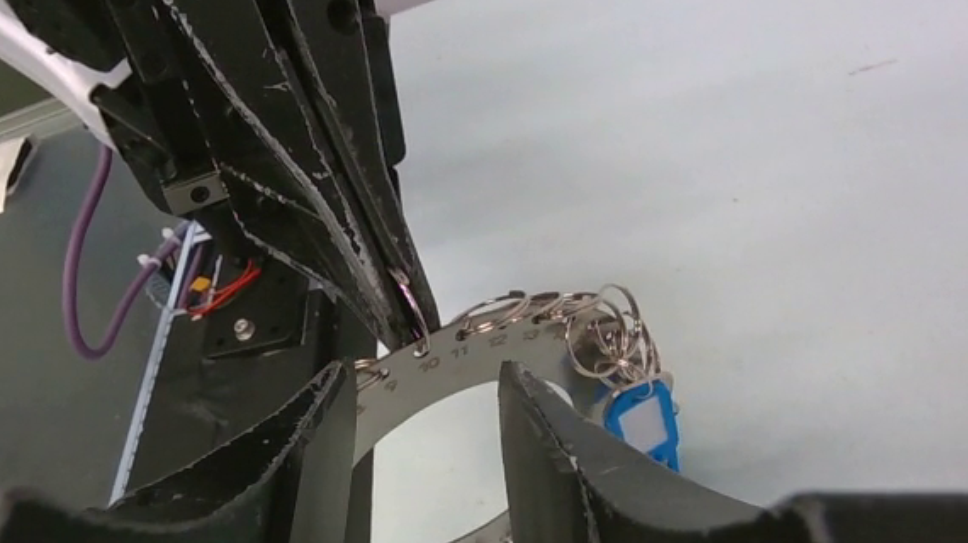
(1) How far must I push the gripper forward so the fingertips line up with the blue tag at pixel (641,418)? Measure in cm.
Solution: 2.4cm
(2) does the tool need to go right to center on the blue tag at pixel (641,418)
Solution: yes
